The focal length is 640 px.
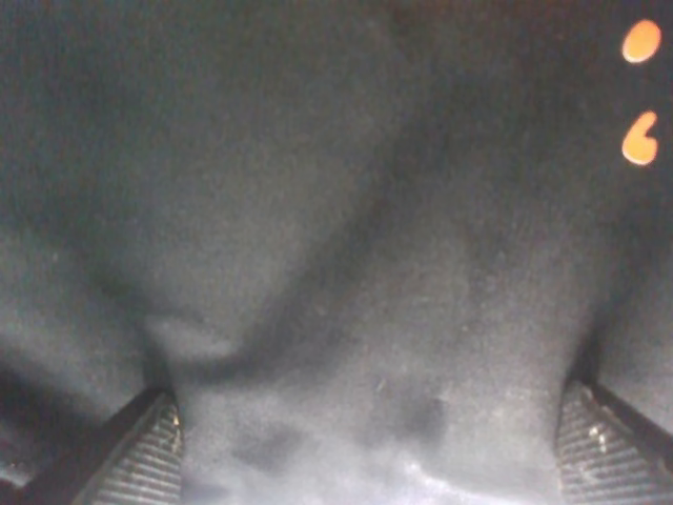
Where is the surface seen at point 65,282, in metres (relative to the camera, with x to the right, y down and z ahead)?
(-0.048, 0.004, 0.112)

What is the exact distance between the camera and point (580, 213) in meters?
0.103

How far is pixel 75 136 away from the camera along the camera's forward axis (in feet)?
0.331

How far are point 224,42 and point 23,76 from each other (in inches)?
1.23

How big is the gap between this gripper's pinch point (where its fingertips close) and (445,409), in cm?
1.6

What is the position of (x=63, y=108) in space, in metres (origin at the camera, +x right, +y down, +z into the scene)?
(-0.043, -0.023, 0.099)

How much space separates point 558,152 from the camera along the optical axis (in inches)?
3.89

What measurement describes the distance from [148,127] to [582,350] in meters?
0.083

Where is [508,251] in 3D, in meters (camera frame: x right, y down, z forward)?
(0.028, -0.001, 0.107)

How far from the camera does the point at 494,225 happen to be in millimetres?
105

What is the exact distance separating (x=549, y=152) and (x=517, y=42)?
0.69 inches

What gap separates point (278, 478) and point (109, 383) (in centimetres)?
4.0

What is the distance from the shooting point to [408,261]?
0.108 meters

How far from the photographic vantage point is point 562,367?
11.7 centimetres

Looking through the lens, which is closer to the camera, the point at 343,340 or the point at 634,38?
the point at 634,38

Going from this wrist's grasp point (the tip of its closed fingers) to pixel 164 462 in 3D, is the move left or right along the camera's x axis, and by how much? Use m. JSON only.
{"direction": "left", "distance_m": 0.035}

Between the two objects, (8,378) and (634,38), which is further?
(8,378)

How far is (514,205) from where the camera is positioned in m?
0.103

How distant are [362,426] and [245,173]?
5.5cm

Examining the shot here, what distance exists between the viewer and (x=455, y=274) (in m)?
0.109

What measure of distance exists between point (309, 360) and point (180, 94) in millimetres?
52

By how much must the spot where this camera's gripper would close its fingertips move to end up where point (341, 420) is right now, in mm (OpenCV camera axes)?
(-4, 2, 0)

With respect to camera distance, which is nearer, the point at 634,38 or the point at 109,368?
the point at 634,38

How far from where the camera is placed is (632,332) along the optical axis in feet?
0.370
